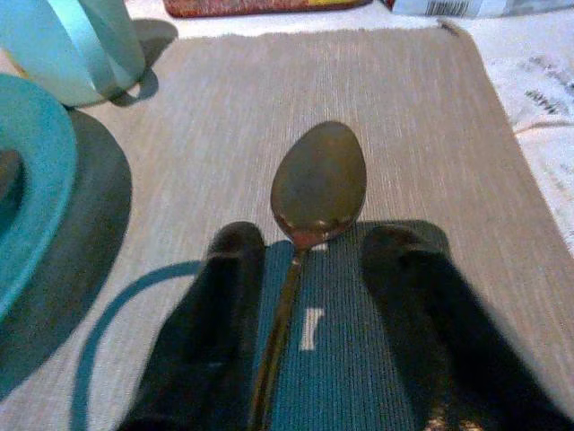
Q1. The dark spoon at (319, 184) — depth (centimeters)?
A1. 14.1

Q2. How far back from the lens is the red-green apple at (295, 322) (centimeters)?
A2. Not visible.

